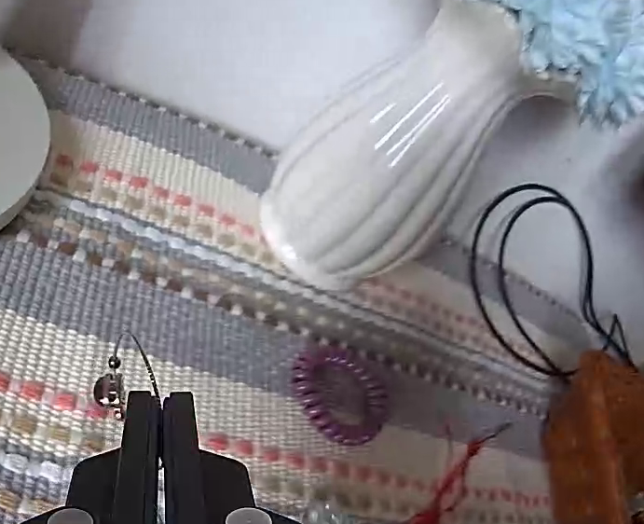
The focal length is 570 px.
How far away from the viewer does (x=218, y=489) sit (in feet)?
0.299

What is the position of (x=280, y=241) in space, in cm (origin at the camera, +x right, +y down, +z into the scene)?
(-2.2, -1.1, 30.4)

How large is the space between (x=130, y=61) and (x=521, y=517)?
361mm

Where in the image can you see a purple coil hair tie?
[340,393]

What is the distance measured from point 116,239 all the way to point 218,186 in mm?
80

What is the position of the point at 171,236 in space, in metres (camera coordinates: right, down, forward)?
(-0.072, -0.012, 0.268)

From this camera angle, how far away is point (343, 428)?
26.2 cm

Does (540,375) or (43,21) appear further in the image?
(540,375)

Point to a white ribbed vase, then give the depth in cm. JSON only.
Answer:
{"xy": [390, 170], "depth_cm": 25.5}

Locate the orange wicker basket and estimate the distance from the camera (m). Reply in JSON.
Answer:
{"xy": [613, 487], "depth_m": 0.279}

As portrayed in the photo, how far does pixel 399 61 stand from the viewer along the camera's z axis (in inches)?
9.95

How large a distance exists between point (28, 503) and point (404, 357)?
0.221 meters

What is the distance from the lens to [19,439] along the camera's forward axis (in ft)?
0.550

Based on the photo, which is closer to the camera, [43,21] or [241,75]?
[43,21]

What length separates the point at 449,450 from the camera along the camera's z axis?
30.6 cm

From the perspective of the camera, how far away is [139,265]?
0.803 feet

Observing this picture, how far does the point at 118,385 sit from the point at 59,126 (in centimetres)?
14.2

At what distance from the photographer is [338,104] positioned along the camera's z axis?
0.267 m

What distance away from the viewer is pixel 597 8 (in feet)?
0.585

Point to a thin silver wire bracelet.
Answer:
[121,365]

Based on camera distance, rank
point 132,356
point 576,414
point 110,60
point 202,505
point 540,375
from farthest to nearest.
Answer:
point 540,375, point 576,414, point 110,60, point 132,356, point 202,505
